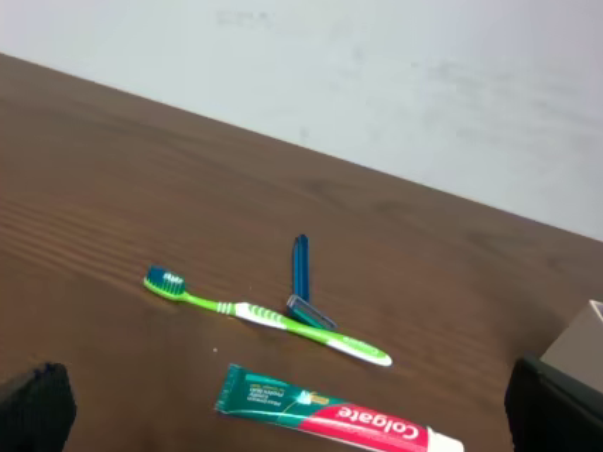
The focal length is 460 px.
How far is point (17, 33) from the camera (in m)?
0.61
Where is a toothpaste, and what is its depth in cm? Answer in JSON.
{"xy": [257, 397], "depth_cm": 26.8}
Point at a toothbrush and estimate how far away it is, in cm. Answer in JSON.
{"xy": [164, 283], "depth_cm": 32.9}
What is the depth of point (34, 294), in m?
0.30
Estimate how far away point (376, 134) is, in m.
0.59
